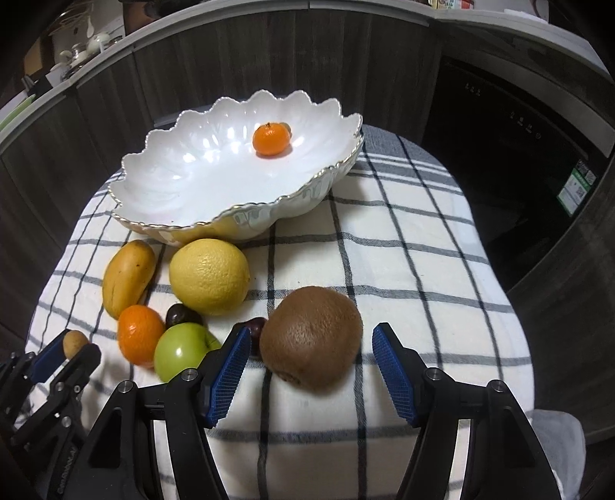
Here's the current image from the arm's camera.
- For a person facing the camera, which one is on their left, the green apple or the kiwi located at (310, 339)?
- the kiwi
- After turning this image a quarter turn clockwise, is the green apple above or below the kiwi?
- above
